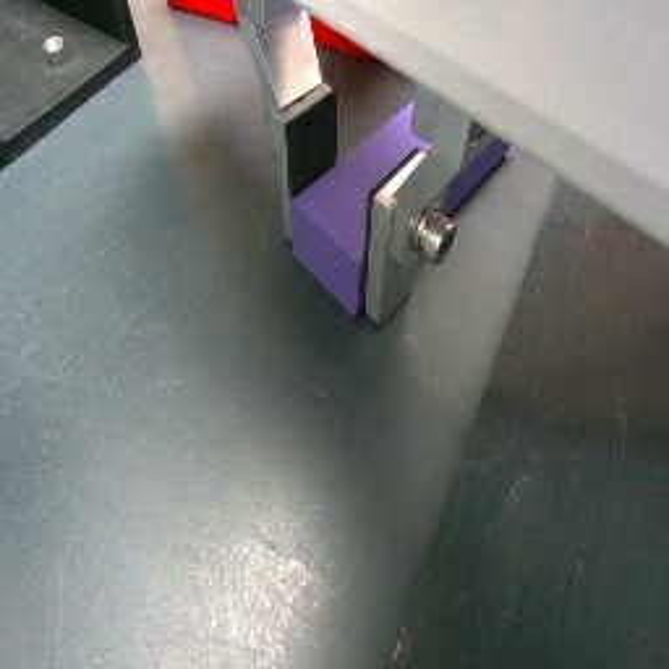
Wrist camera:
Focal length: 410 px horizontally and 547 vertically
Question: How far does the camera sit from the spot at (82, 395)?
Options: 128 mm | 58 mm
Answer: 128 mm

Question: Of the spot at (529, 131) and the spot at (61, 534), which has the smaller depth?
Options: the spot at (529, 131) | the spot at (61, 534)
Answer: the spot at (529, 131)

Question: distance from camera to the spot at (288, 220)?
Options: 328 mm | 151 mm
Answer: 151 mm

Question: Is the spot at (24, 604) nearer the camera than the spot at (568, 186) is?
Options: No | Yes
Answer: Yes

